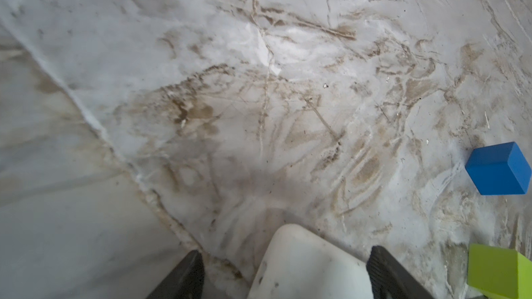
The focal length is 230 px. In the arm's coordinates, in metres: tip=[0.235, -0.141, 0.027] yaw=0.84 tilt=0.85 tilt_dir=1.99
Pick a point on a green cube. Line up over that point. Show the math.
Green cube: at (502, 273)
Spot straight below the gripper: (268, 257)
Error right in the picture ≈ 0.167 m
Error up in the picture ≈ -0.020 m
Picture right, in the arm's axes = (cos(yaw), sin(yaw)) = (cos(0.84), sin(0.84)) = (0.667, 0.745)
Picture up, in the arm's axes = (-sin(yaw), cos(yaw)) = (-0.745, 0.667)
Move = error right × picture right + error up × picture up = 0.167 × (0.667, 0.745) + (-0.020) × (-0.745, 0.667) = (0.126, 0.111) m
New position = tip + move = (0.235, -0.141) + (0.126, 0.111) = (0.361, -0.030) m
Distance to move = √(0.126² + 0.111²) = 0.168 m
Lined up already (within 0.02 m)? 0.168 ≥ 0.02, so no
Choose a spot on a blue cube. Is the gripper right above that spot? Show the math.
Blue cube: at (498, 168)
Spot straight below the gripper: (268, 257)
Error right in the picture ≈ 0.189 m
Error up in the picture ≈ 0.050 m
Picture right, in the arm's axes = (cos(yaw), sin(yaw)) = (cos(0.84), sin(0.84)) = (0.667, 0.745)
Picture up, in the arm's axes = (-sin(yaw), cos(yaw)) = (-0.745, 0.667)
Move = error right × picture right + error up × picture up = 0.189 × (0.667, 0.745) + 0.050 × (-0.745, 0.667) = (0.089, 0.174) m
New position = tip + move = (0.235, -0.141) + (0.089, 0.174) = (0.324, 0.033) m
Distance to move = √(0.089² + 0.174²) = 0.195 m
Lined up (within 0.02 m)? 0.195 ≥ 0.02, so no
